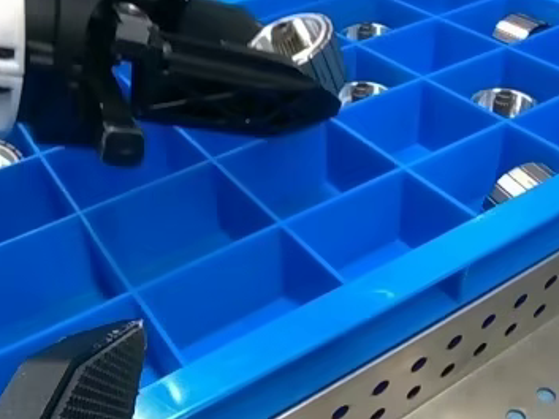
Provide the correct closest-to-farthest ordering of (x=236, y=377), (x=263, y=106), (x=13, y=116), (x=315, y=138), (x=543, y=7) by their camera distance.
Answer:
(x=236, y=377) → (x=13, y=116) → (x=263, y=106) → (x=315, y=138) → (x=543, y=7)

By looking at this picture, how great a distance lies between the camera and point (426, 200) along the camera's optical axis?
0.811 feet

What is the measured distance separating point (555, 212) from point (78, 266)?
0.581ft

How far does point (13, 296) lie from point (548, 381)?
20.2 centimetres

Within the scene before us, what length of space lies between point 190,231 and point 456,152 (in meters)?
0.118

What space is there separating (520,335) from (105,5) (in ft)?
0.592

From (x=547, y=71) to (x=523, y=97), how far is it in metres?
0.017

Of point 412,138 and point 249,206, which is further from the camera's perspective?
point 412,138

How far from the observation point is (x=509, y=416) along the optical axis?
20.8cm

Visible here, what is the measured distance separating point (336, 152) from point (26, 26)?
0.153 metres

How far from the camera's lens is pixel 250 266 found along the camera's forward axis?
23.0 centimetres

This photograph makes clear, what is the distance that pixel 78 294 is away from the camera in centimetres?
25.3

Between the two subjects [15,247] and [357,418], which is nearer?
[357,418]

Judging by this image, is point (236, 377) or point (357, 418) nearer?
point (236, 377)

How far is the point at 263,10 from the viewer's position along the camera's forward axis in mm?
387

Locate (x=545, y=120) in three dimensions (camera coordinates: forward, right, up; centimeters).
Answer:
(28.5, 12.0, 4.0)

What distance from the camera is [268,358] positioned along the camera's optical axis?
0.160 meters

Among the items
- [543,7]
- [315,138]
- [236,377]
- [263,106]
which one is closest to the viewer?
[236,377]

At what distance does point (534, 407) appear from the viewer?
208mm

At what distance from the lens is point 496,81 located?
1.087ft

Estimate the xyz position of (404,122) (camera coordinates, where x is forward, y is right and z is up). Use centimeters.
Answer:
(31.5, 6.2, 4.3)

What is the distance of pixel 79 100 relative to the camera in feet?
0.632

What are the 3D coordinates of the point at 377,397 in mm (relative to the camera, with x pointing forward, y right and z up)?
(189, 30, -58)
